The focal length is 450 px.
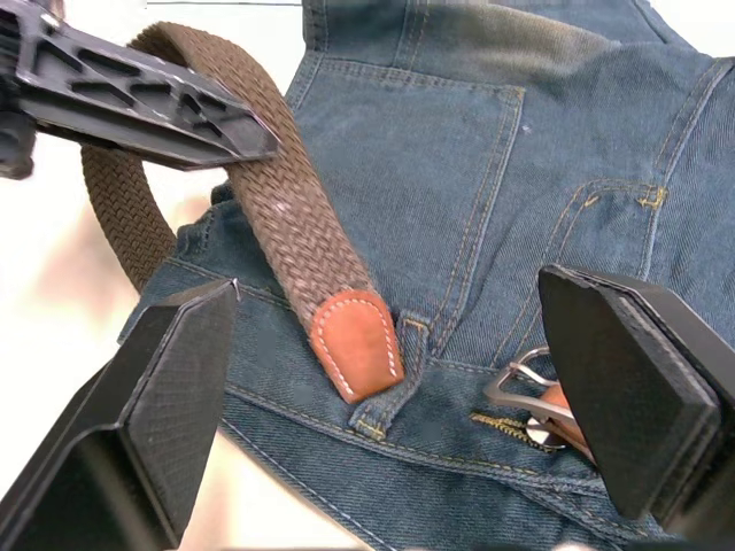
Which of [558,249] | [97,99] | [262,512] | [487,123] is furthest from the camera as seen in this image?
[487,123]

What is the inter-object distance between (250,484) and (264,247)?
8.9cm

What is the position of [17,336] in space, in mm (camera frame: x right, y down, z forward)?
(-175, 35, 217)

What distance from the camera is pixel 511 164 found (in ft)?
0.79

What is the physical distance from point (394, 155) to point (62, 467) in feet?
0.75

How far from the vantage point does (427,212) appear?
22.4cm

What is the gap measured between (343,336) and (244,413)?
48 mm

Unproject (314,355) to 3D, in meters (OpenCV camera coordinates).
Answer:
(-0.023, 0.035, 0.179)

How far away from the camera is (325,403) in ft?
0.55

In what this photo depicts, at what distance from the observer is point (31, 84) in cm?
12.0

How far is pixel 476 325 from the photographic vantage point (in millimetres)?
184

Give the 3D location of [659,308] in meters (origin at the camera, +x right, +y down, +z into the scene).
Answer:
(0.046, 0.007, 0.071)

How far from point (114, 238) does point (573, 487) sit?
0.727ft

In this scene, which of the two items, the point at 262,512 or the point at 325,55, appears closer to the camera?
the point at 262,512

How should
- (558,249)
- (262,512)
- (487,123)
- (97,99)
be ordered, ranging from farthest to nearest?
(487,123) > (558,249) > (262,512) > (97,99)

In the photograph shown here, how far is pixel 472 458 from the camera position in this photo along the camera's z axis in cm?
15.0

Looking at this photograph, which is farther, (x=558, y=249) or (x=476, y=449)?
(x=558, y=249)

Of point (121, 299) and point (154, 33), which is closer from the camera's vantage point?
point (154, 33)

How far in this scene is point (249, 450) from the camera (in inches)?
6.54

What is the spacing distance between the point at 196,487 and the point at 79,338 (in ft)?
0.58

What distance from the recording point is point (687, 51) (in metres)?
0.27

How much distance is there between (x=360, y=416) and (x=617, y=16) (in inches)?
13.73

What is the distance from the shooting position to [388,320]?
0.572ft
